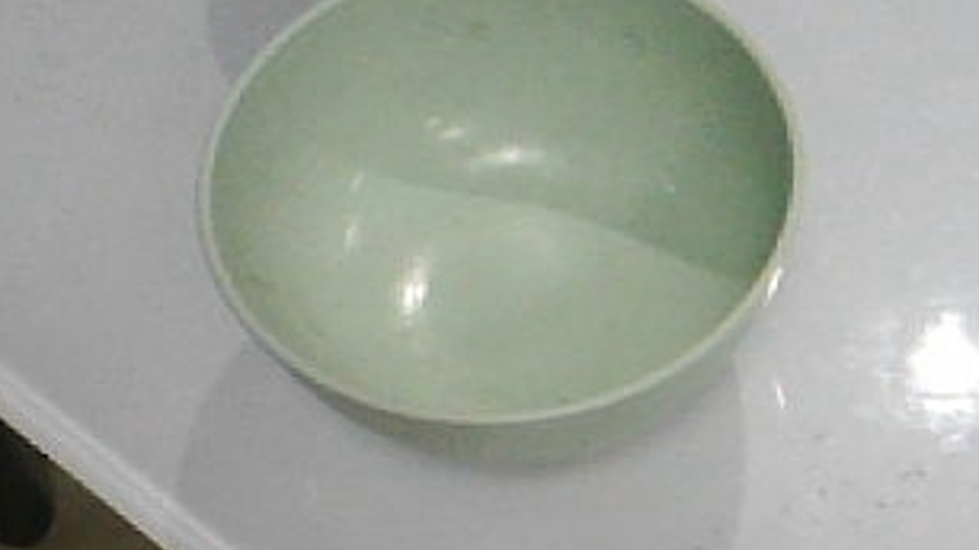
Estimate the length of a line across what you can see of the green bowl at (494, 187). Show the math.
Real size ≈ 12.8 cm
Edges: (203, 187), (791, 187)
Apparent size = 791 − 203 = 588 px
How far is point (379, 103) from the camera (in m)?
0.388
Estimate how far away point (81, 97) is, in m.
0.437
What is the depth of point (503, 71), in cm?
39.6
